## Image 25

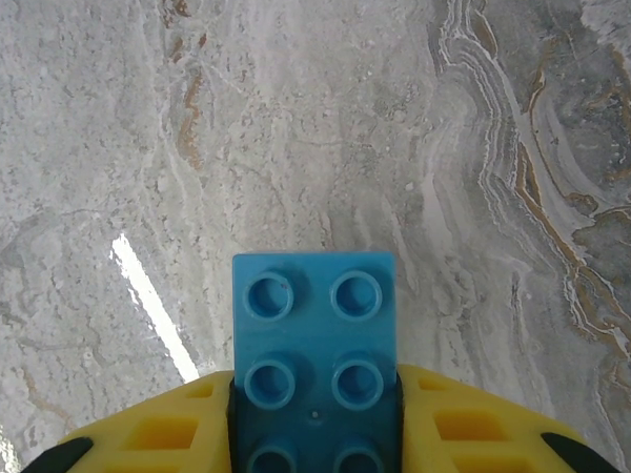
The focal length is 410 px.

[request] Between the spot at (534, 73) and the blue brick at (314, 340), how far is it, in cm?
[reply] 12.0 cm
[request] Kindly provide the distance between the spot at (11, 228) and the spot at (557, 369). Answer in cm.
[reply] 19.7 cm
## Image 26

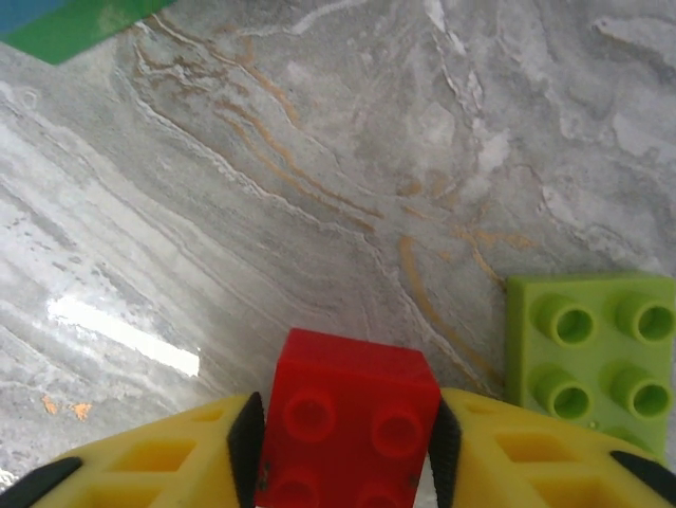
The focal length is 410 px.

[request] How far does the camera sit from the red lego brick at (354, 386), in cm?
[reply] 7.7 cm
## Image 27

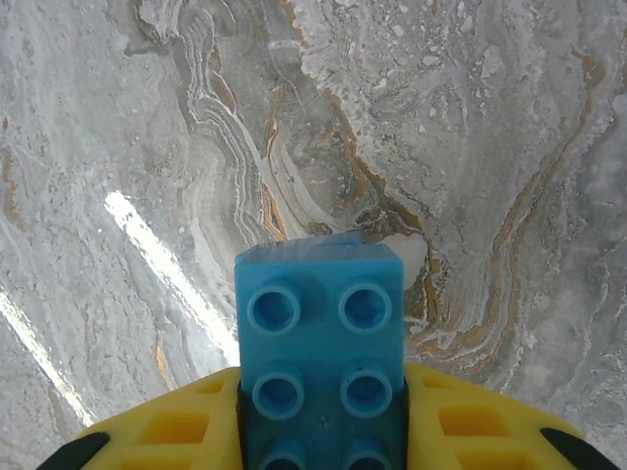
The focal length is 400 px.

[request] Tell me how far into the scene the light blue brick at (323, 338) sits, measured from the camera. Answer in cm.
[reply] 7.7 cm
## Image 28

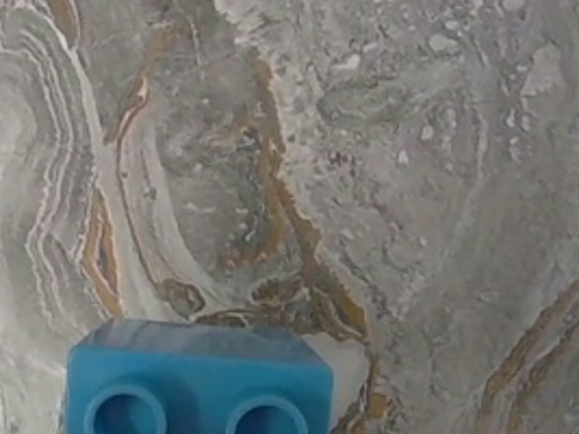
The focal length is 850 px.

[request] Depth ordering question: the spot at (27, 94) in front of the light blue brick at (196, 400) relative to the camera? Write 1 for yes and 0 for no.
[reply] 0
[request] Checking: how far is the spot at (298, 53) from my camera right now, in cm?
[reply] 17.9 cm
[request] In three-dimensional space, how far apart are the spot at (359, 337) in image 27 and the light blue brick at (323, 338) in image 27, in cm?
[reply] 0.7 cm
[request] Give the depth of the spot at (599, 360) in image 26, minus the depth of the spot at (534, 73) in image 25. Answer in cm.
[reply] -5.0 cm
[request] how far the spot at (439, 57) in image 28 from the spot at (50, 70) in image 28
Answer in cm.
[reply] 8.0 cm
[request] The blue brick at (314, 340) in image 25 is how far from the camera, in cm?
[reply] 7.8 cm
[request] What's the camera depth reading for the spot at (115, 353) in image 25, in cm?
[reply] 14.4 cm
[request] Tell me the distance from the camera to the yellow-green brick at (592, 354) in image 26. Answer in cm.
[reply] 8.6 cm
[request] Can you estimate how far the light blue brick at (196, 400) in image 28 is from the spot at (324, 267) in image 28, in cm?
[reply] 9.0 cm
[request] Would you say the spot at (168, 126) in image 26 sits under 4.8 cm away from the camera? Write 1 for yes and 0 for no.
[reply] 0
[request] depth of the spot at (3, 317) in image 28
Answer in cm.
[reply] 17.1 cm
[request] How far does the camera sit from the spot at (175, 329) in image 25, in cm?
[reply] 14.3 cm
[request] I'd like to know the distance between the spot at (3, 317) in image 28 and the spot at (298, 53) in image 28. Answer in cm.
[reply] 8.2 cm
